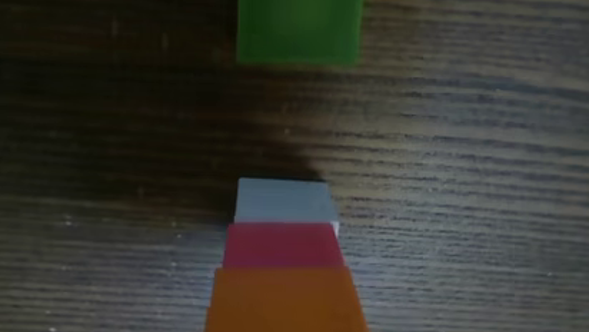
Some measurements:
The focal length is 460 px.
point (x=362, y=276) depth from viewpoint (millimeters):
149
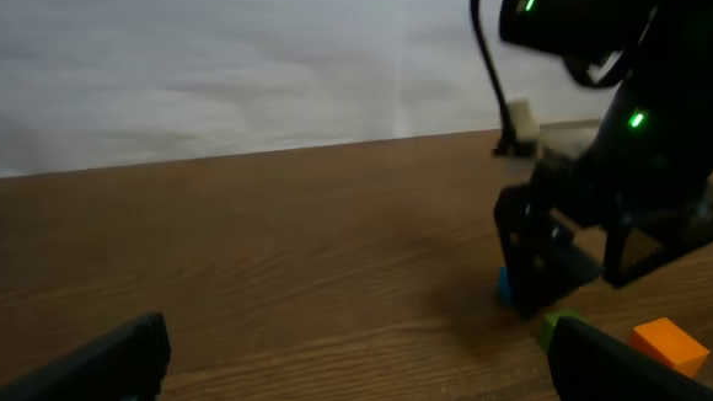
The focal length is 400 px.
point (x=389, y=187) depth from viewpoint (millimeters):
535
